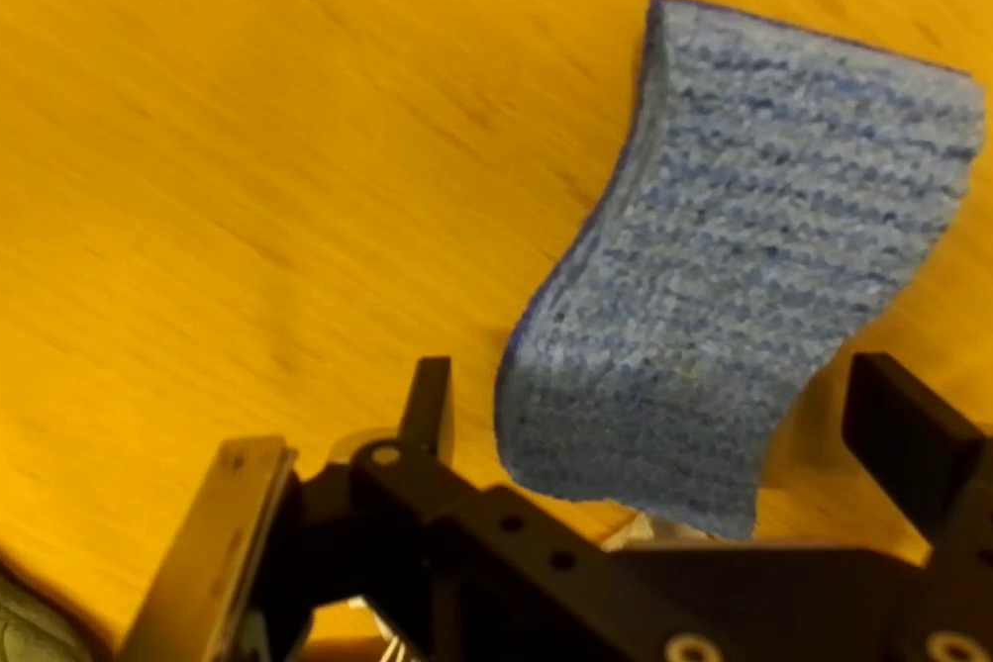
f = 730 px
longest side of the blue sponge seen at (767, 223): 11 cm
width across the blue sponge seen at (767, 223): 6 cm
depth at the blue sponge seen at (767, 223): 14 cm
